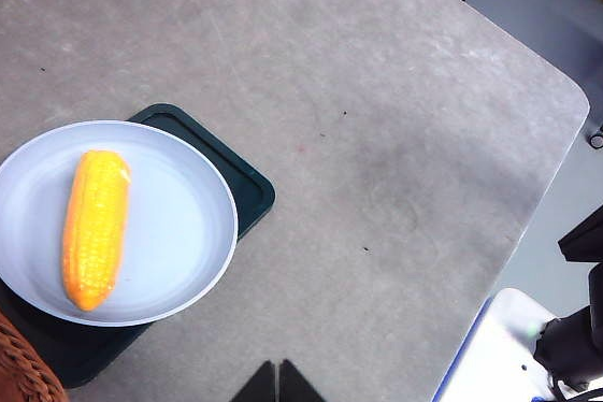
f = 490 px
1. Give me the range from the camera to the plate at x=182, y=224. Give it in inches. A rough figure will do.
Around 18 inches.
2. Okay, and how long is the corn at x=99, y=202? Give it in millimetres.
Around 137 millimetres, longest side.
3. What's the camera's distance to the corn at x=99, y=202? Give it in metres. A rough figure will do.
Estimated at 0.39 metres.
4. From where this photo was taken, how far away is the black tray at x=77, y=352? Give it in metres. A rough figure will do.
That's 0.38 metres.
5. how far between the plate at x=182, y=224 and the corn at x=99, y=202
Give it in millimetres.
Estimated: 81 millimetres.
